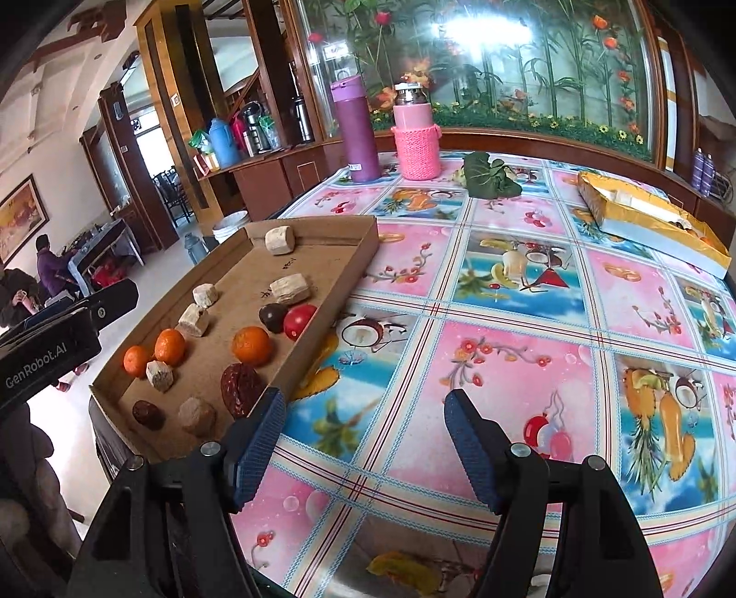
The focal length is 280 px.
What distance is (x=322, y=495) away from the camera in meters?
0.14

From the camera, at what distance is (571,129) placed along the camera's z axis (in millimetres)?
809

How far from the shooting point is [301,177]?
1434mm

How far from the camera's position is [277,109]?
4.068 ft

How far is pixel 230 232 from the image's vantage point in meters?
1.74

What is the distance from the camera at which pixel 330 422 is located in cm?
17.1

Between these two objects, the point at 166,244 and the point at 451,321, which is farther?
the point at 166,244

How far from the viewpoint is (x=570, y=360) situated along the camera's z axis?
164 mm

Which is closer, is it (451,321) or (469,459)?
(469,459)

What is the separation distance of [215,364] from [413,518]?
0.647 feet

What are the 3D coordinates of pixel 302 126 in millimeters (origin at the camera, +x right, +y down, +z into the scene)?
(-364, -1135, 1376)

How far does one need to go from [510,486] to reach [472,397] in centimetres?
11.1

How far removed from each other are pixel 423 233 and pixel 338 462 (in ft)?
0.87

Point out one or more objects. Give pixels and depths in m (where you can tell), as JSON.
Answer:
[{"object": "dark plum", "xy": [272, 318], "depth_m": 0.226}, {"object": "pink-sleeved bottle", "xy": [415, 135], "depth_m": 0.407}, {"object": "red tomato", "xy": [299, 319]}, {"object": "yellow box", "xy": [644, 215]}, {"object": "cardboard tray", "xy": [353, 271], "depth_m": 0.253}, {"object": "purple flask", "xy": [355, 129], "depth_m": 0.448}]

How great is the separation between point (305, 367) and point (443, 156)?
0.57 m

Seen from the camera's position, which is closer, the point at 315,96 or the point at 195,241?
the point at 315,96

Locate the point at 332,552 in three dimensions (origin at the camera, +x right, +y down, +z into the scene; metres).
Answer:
(-0.016, 0.123, 0.109)

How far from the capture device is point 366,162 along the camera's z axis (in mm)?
493
